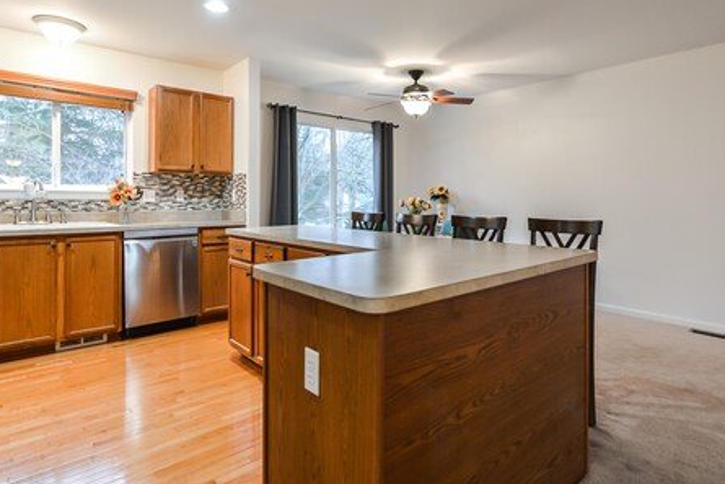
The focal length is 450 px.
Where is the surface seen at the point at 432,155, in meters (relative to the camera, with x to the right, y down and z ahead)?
(1.06, -1.28, 6.44)

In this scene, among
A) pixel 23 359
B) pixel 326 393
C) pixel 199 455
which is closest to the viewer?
pixel 326 393

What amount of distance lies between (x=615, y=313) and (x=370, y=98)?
13.7ft

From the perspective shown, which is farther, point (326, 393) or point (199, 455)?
point (199, 455)

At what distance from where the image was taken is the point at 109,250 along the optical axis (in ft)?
12.4

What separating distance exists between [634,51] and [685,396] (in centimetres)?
309

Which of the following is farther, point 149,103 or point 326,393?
point 149,103

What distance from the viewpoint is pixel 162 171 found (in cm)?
444

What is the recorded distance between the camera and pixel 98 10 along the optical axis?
3.36 m

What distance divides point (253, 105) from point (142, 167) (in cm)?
122

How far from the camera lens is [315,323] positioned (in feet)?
4.18

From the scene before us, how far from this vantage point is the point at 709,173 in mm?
3804

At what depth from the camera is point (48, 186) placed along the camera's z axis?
408cm

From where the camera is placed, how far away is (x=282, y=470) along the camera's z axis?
4.80 ft

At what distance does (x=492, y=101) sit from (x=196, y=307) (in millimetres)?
4209

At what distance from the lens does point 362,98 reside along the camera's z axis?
6284 mm

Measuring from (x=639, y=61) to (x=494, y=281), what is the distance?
13.7ft

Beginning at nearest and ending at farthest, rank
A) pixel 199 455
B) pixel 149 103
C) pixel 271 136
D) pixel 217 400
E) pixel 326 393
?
pixel 326 393 < pixel 199 455 < pixel 217 400 < pixel 149 103 < pixel 271 136

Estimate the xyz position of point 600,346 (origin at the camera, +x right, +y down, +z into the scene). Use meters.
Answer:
(1.94, 0.84, 3.51)

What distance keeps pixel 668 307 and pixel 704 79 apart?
215cm

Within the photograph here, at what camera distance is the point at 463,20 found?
3.32 metres

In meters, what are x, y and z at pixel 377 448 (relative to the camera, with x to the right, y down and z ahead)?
(0.04, 0.50, 1.11)

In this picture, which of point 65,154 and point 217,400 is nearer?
point 217,400
